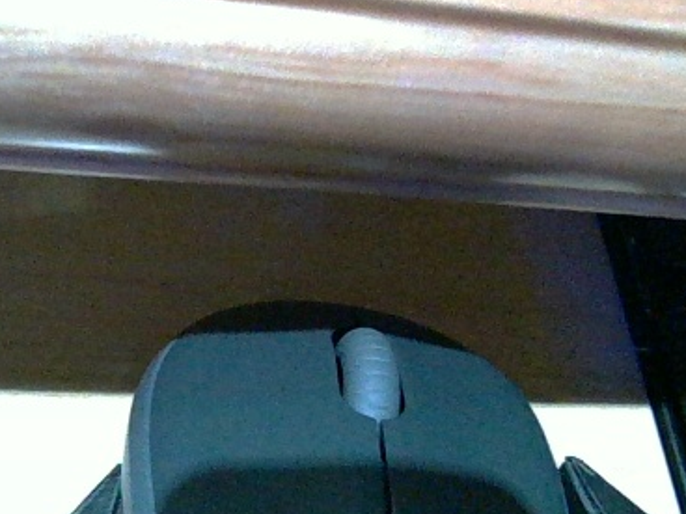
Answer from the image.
**Depth check: is point [390, 27] in front of point [524, 498] from the camera's point of view?
(A) Yes
(B) No**
A

**Please estimate how far point [567, 101] lies from point [422, 107].**
1.3 cm

**From point [644, 451], how far is point [573, 54]?
(A) 9.5 cm
(B) 16.8 cm
(C) 29.5 cm**
A

**How far is point [567, 101] from where the picture was taken?
(A) 6.9 cm
(B) 3.2 cm**
A

**What is the direct line distance between point [528, 149] and point [524, 498]?
(A) 4.2 cm
(B) 5.9 cm**
A

